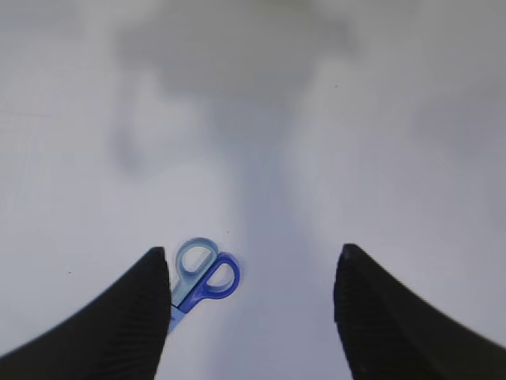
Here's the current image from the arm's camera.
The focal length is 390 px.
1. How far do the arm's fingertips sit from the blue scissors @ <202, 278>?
~19.2 cm
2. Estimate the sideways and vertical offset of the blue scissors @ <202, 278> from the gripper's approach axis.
left 3.6 cm; down 12.4 cm
